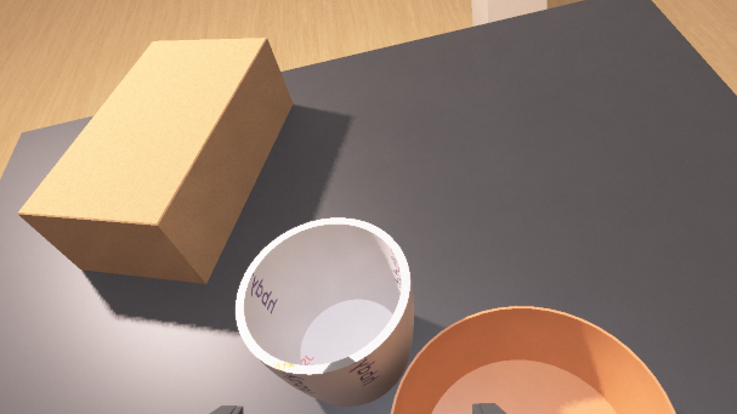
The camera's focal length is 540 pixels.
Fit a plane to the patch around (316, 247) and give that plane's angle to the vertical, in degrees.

4

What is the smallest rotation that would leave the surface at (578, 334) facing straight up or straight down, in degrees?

81

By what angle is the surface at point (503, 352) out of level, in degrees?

77

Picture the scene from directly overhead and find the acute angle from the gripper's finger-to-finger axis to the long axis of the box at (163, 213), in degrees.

77

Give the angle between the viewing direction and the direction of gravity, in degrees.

42

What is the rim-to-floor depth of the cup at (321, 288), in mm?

63

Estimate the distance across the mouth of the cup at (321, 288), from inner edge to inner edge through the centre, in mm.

76

